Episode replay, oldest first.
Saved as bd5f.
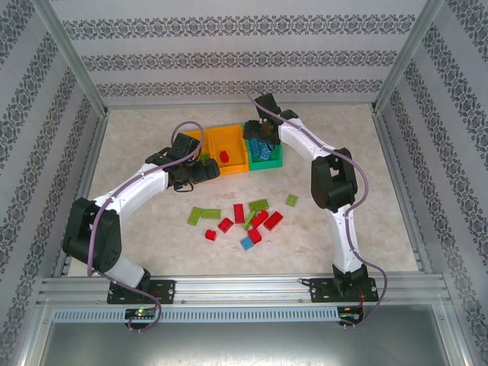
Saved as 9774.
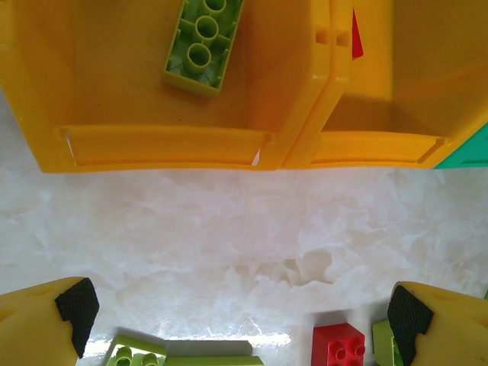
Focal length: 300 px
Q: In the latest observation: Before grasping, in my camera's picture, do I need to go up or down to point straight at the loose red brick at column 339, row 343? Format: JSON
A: {"value": "down"}
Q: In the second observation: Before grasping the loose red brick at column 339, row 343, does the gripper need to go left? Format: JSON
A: {"value": false}
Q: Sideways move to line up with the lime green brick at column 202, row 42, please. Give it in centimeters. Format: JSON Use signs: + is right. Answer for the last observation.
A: {"right_cm": -2.2}
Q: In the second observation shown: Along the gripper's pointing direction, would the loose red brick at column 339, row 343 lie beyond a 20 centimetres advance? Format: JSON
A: {"value": false}
